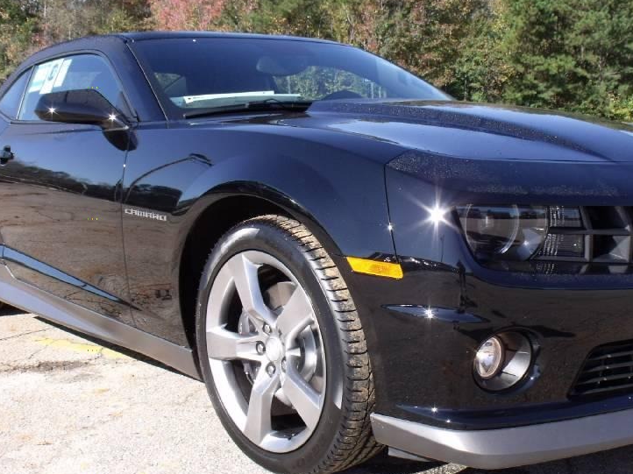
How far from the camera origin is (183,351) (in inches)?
108

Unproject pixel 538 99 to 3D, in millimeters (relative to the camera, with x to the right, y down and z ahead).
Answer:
(11289, -6997, 39649)

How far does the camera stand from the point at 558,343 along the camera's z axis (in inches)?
76.4

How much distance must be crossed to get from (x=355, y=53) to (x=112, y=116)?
1.39 meters

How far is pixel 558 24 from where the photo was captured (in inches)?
1543

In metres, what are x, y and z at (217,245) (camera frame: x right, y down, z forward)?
(-0.31, 0.03, 2.52)

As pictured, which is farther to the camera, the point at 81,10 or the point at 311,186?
the point at 81,10

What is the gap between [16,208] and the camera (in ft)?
12.0

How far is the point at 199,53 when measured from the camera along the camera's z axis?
3.33m

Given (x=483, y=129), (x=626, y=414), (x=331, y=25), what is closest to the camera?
(x=626, y=414)

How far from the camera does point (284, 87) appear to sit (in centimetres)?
328

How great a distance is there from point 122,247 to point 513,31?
3880 cm

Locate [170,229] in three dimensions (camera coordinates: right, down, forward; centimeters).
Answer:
(-48, -2, 265)

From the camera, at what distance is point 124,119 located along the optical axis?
9.85 feet

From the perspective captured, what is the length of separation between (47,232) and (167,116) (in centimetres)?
89

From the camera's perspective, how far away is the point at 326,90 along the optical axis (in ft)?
11.0

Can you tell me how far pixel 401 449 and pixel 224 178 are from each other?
97 centimetres

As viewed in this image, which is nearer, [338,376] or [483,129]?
[338,376]

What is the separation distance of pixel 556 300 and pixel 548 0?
131ft

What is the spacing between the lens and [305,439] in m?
2.24

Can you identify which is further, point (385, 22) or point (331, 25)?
point (331, 25)

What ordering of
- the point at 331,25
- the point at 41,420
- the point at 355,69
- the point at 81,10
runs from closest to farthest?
the point at 41,420, the point at 355,69, the point at 331,25, the point at 81,10

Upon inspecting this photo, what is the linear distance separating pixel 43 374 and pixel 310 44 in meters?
1.92
